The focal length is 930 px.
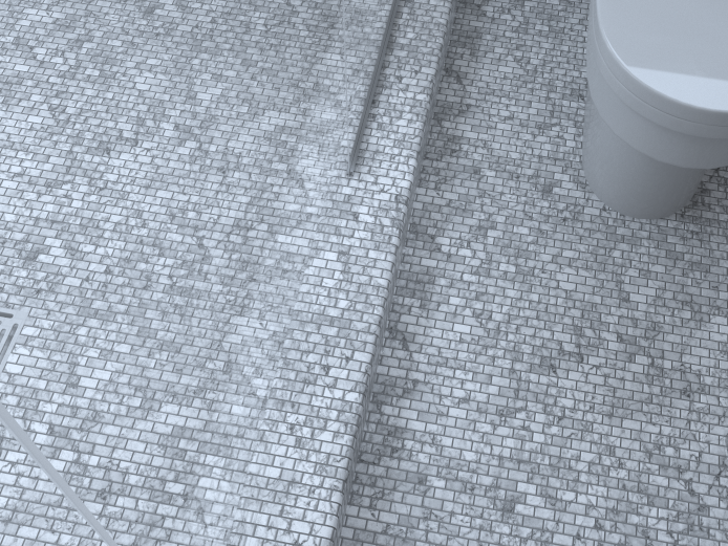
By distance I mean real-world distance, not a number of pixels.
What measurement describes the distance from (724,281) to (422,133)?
613 millimetres

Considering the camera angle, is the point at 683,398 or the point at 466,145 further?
the point at 466,145

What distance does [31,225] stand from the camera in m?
2.09

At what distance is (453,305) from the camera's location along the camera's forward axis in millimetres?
1646

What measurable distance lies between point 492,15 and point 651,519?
3.72ft

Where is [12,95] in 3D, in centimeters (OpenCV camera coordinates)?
(-84, -43, 225)

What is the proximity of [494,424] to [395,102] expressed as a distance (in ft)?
2.09

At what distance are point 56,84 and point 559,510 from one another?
1517 millimetres

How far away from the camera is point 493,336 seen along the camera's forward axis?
1.61m

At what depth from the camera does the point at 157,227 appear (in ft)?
6.16

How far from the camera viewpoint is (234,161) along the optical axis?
74.1 inches

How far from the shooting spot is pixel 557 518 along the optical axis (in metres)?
1.44

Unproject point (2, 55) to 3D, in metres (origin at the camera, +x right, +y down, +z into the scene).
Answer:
(-0.89, -0.54, 2.31)

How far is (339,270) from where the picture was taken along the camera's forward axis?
156 cm

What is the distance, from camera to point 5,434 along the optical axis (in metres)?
1.94

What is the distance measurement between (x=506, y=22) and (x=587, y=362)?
2.72ft

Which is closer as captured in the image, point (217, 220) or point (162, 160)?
point (217, 220)

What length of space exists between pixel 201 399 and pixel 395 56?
76 cm

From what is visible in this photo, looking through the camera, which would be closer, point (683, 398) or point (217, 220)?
point (683, 398)

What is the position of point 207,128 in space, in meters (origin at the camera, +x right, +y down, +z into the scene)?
(-0.33, -0.30, 1.94)

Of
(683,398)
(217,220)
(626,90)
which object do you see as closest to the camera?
(626,90)

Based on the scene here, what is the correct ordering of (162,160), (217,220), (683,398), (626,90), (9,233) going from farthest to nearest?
(9,233) → (162,160) → (217,220) → (683,398) → (626,90)

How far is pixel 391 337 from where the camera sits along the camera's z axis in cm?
161
